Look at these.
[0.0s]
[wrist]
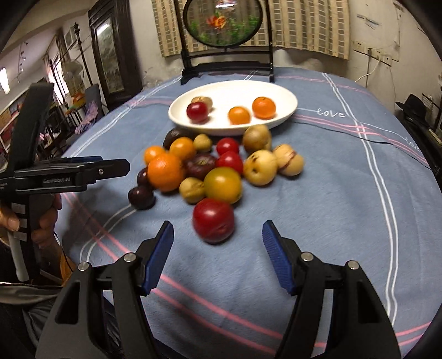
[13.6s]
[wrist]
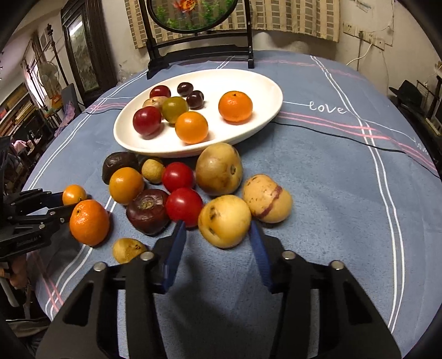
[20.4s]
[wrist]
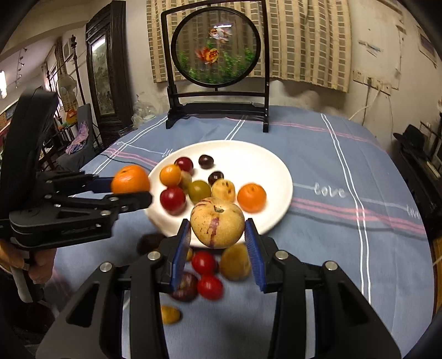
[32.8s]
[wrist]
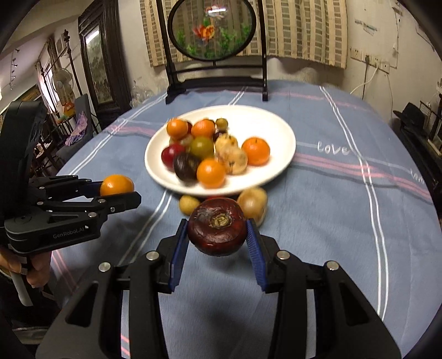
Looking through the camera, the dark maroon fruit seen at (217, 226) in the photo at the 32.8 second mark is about 10.6 centimetres away.
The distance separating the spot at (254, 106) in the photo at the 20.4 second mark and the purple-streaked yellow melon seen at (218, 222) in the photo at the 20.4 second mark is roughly 50.7 centimetres.
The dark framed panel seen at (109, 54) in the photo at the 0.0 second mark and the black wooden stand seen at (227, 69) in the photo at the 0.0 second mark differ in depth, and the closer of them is the black wooden stand.
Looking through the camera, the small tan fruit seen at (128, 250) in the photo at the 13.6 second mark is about 10.7 centimetres away.
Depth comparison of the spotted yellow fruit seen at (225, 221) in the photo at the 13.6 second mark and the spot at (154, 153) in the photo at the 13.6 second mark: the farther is the spot at (154, 153) in the photo at the 13.6 second mark.
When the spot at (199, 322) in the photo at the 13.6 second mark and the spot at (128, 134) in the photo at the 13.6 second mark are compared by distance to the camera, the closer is the spot at (199, 322) in the photo at the 13.6 second mark.
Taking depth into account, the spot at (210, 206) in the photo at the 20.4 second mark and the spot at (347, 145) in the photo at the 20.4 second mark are 47.2 centimetres apart.
